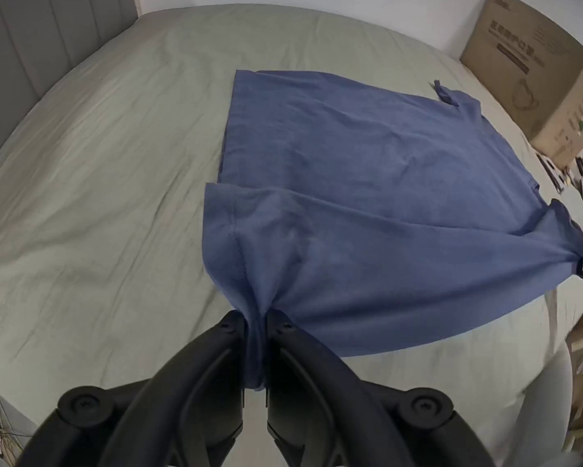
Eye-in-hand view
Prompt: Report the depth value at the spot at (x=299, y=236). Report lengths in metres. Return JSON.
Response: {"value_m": 0.183}

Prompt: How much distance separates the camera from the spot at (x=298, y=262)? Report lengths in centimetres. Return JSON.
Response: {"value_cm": 17.1}

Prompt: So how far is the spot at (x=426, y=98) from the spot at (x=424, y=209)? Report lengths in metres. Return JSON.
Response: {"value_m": 0.294}

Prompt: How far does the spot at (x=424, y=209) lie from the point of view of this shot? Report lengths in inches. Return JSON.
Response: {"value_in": 9.0}

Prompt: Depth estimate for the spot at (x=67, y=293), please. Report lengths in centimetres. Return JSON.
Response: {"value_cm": 13.8}

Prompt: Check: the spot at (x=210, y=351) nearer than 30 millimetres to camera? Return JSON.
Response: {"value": false}

